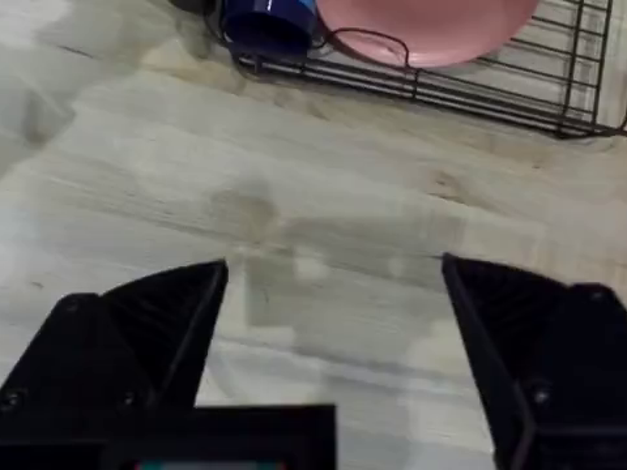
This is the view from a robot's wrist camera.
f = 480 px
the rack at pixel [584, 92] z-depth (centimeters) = 47.9
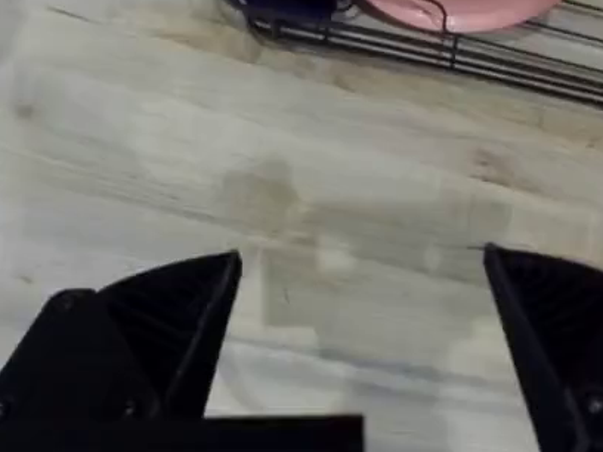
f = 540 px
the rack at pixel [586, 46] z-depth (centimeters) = 45.7
